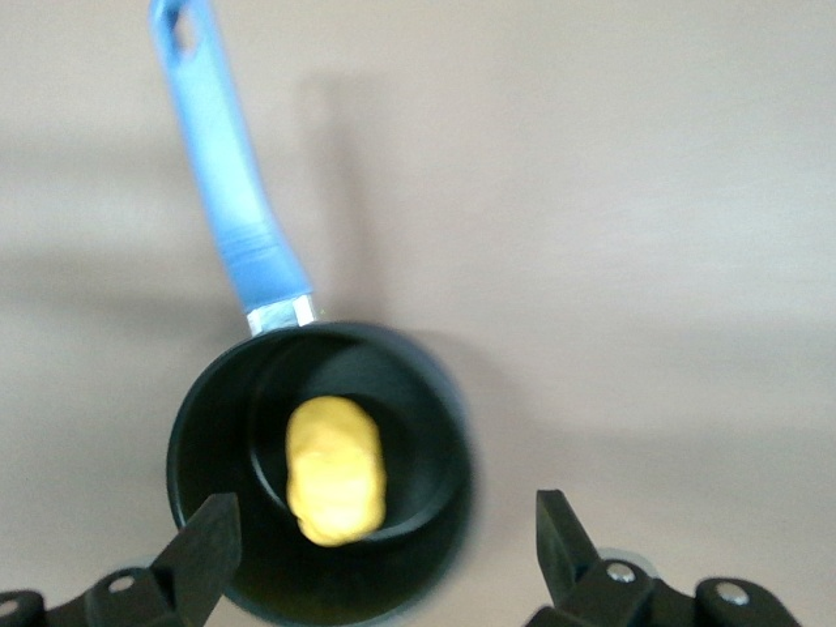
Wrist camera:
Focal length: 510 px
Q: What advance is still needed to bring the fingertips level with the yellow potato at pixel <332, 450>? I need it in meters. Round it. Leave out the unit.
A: 0.13
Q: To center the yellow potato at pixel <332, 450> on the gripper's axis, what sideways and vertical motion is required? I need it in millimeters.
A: left by 40, down by 35
